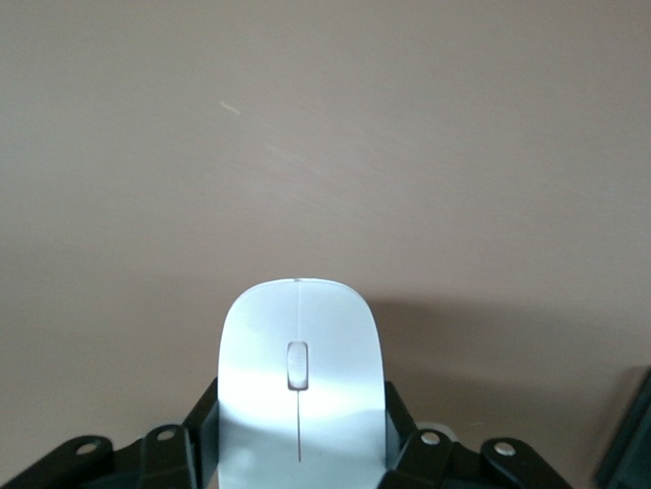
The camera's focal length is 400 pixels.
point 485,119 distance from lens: 24 cm
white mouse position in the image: 300,372
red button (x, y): Red button not visible
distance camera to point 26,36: 27 cm
